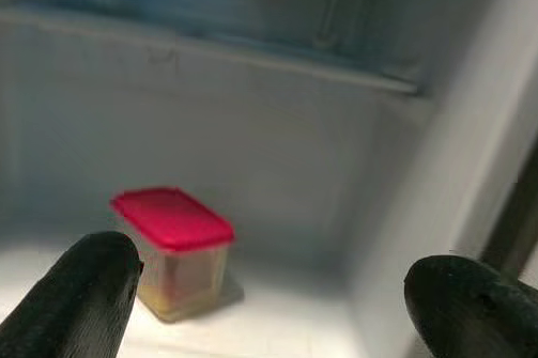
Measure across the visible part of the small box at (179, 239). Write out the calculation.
Real span ≈ 10.2 cm
Edges: (163, 187), (201, 312)
Span in the image = √((201 - 163)² + (312 - 187)²) = 131 px
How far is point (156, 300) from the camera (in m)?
0.299
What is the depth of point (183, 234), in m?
0.286
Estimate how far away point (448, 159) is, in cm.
22.6
